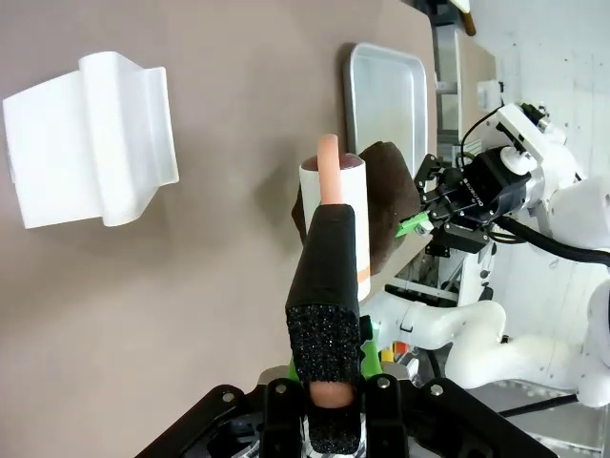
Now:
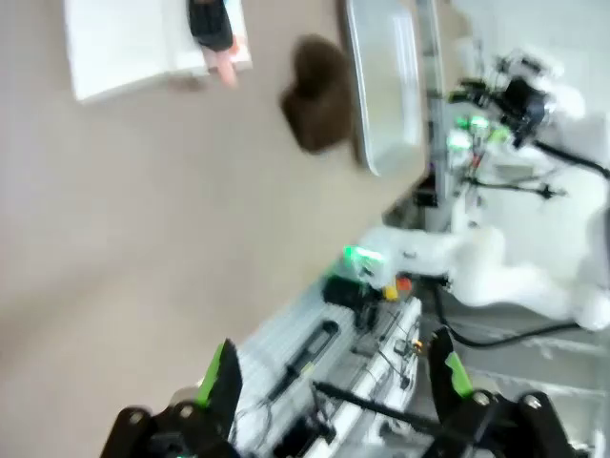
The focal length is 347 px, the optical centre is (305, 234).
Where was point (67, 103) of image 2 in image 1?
[17, 231]
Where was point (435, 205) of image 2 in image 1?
[446, 255]
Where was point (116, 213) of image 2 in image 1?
[76, 334]
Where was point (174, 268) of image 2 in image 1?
[138, 377]
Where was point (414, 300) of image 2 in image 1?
[411, 361]
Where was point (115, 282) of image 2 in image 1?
[79, 392]
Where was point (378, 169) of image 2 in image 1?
hidden
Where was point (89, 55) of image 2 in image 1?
[31, 185]
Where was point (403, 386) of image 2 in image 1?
hidden
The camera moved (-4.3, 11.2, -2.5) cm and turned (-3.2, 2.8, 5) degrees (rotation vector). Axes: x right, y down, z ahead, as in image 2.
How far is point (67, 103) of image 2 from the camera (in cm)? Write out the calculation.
In image 1: (17, 231)
Lens distortion: too large to triangulate
Depth by eye ≈ 21.8 cm
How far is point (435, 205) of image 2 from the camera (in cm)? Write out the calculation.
In image 1: (446, 255)
Lens distortion: too large to triangulate
Depth by eye ≈ 196.5 cm
